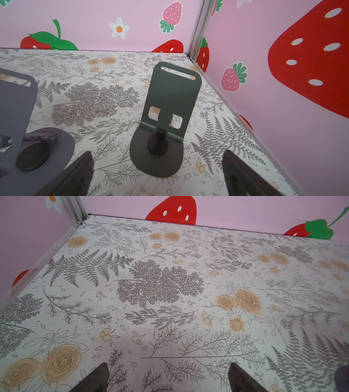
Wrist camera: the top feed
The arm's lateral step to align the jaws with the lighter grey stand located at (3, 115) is 13.6 centimetres to the left.
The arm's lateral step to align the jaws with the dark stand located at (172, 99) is 1.9 centimetres to the right.
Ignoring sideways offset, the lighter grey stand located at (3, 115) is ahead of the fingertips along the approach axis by 3.3 centimetres.
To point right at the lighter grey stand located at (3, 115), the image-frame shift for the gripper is up.
